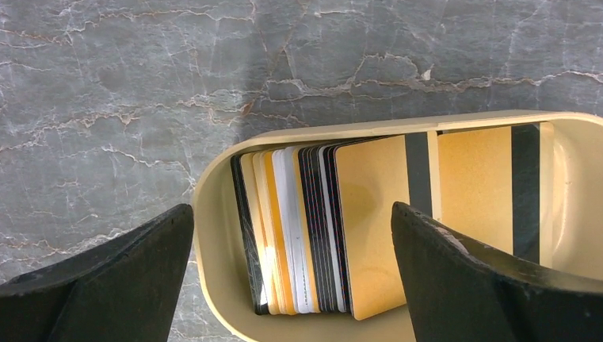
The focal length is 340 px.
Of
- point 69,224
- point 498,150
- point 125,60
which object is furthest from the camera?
point 69,224

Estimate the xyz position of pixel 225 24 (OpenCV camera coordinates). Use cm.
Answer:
(-3.9, -7.5, 17.4)

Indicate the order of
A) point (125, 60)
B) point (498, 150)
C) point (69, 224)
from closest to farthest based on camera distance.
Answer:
point (498, 150), point (125, 60), point (69, 224)

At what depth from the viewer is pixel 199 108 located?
7.26 inches

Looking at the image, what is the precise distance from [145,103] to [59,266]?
12.3 cm

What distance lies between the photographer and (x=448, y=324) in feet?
0.314

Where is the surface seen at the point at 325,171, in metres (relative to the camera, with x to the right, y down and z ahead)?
(0.011, 0.000, 0.157)

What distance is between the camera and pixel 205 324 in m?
0.214

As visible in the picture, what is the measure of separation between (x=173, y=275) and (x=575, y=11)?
0.693 ft

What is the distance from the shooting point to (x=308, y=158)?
0.517ft

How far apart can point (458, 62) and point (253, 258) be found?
142 millimetres

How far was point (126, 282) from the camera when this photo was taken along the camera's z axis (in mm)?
89

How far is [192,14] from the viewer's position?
174 mm

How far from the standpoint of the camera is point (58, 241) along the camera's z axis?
210mm

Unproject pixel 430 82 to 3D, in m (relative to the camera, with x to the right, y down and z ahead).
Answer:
(0.065, -0.045, 0.172)

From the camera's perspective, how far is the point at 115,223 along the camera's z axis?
0.668 ft

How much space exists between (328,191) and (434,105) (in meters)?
0.071

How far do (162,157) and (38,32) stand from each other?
0.094 metres

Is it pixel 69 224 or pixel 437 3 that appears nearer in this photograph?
pixel 437 3

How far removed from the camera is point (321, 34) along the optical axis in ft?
0.562

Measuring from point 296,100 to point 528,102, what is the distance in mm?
116

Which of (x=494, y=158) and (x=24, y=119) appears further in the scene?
(x=24, y=119)
